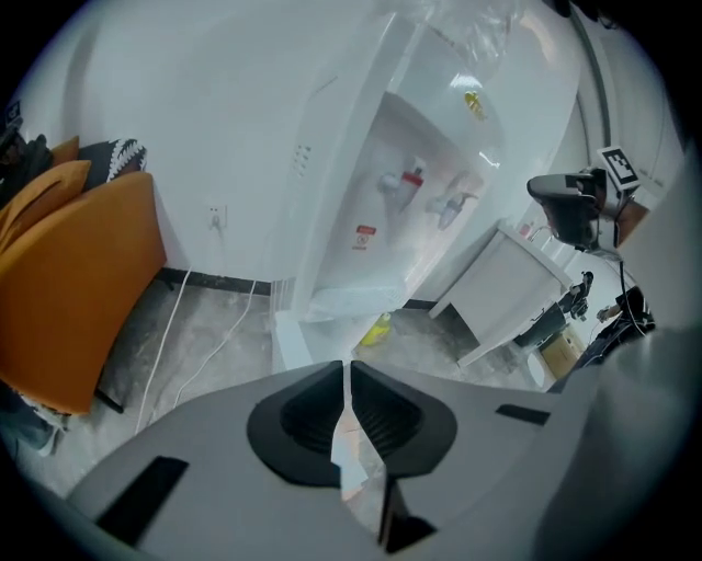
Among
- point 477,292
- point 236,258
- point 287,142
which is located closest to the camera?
point 287,142

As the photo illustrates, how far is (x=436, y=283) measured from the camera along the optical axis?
1.041 m

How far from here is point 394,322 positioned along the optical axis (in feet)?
3.303

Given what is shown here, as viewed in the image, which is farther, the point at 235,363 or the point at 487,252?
the point at 487,252

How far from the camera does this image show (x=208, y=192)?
0.427 metres

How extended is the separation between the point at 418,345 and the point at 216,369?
3.343 feet

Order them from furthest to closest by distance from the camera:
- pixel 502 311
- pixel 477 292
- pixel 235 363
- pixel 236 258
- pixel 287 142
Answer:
pixel 477 292
pixel 502 311
pixel 236 258
pixel 235 363
pixel 287 142

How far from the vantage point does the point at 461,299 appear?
39.84 inches

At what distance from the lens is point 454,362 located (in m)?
0.924

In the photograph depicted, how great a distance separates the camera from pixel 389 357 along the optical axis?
0.797m

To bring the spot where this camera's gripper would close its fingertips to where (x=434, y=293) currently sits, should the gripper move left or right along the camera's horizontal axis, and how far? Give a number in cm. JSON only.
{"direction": "right", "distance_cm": 60.1}

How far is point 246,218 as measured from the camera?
535 millimetres

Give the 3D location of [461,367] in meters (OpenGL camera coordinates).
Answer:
(0.736, -0.583, -0.904)

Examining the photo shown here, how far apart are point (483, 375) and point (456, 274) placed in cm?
77.5

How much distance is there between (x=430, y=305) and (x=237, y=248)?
128.8 centimetres

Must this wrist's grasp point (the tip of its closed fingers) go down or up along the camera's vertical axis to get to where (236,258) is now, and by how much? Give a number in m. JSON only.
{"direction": "up", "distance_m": 0.149}

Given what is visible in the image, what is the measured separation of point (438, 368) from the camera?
0.842 m

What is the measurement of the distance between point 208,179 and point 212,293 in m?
0.528

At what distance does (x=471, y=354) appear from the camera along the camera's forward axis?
0.859 m

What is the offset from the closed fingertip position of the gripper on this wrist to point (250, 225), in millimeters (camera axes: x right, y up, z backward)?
(-386, 263, -450)

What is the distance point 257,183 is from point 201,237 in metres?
0.337

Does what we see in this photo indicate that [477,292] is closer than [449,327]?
Yes

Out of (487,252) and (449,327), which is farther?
(449,327)

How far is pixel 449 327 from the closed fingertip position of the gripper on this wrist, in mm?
1374

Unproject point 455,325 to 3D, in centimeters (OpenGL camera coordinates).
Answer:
(89.1, -38.9, -123.7)

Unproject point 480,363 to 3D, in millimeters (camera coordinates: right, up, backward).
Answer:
(1005, -642, -1000)

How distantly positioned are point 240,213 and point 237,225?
0.178ft
